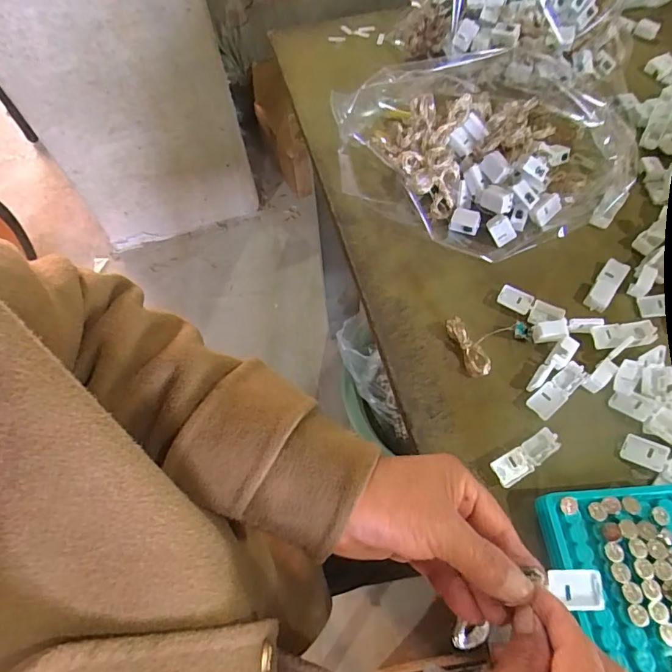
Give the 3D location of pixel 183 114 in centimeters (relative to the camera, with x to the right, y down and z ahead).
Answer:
(-34.7, -50.3, 103.9)

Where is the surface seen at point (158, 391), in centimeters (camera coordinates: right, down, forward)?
(-10.0, 3.2, 25.9)

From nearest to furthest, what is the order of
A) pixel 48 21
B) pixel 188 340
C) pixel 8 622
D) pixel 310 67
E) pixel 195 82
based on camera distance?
pixel 8 622 → pixel 188 340 → pixel 310 67 → pixel 48 21 → pixel 195 82

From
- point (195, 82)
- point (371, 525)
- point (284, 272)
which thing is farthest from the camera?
point (284, 272)

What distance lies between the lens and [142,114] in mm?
1004

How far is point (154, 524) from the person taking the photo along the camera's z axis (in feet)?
0.617

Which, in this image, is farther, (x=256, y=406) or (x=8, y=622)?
(x=256, y=406)

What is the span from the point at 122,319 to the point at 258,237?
1.094 m

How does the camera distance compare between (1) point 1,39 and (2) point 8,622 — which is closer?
(2) point 8,622

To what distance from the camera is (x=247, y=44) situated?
1138 mm

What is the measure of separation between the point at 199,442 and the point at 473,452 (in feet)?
0.664

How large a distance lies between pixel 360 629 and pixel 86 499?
2.885 feet

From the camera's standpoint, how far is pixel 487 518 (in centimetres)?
26.6

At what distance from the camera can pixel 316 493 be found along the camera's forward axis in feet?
0.781

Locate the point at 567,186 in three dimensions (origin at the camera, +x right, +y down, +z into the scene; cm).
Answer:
(21.7, -14.0, 42.8)

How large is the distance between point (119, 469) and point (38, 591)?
1.91 inches

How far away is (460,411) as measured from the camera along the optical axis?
1.175 ft

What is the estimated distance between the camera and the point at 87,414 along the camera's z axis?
0.173m

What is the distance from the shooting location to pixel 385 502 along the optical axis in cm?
23.8

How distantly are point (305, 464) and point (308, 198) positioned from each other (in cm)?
123.4

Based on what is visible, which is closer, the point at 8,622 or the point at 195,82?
the point at 8,622

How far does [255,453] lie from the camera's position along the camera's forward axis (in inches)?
9.61

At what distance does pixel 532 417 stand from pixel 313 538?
20.1cm
